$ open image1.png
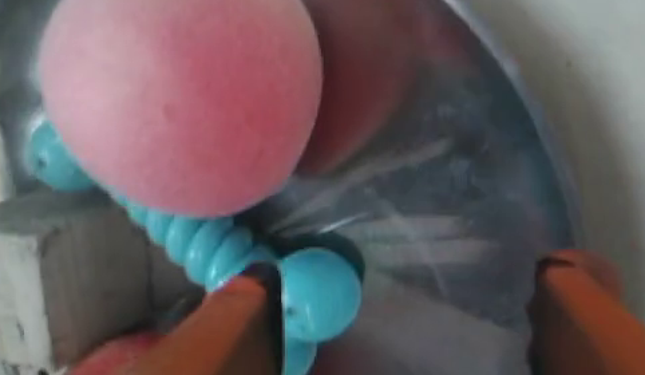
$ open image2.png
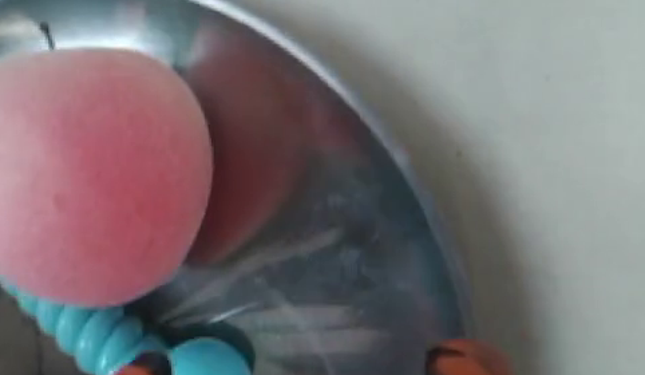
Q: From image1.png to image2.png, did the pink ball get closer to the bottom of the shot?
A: yes
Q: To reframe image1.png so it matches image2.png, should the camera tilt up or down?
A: up
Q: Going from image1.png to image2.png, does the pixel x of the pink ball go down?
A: yes
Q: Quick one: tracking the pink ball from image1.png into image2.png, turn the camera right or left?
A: left
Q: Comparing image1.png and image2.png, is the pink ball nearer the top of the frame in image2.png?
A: no
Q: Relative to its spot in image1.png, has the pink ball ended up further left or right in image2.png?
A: left
